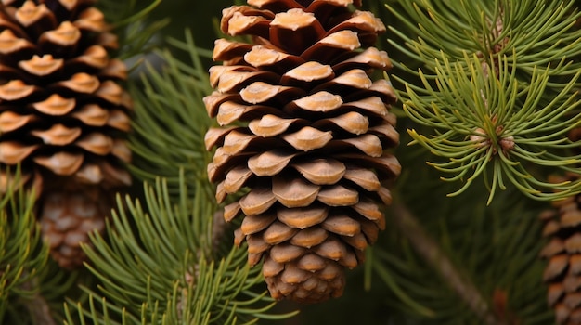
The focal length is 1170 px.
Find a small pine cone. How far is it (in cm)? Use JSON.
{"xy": [72, 222], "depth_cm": 66.1}
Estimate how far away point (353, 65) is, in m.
0.578
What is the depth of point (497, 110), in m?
0.561
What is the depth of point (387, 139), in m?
0.580
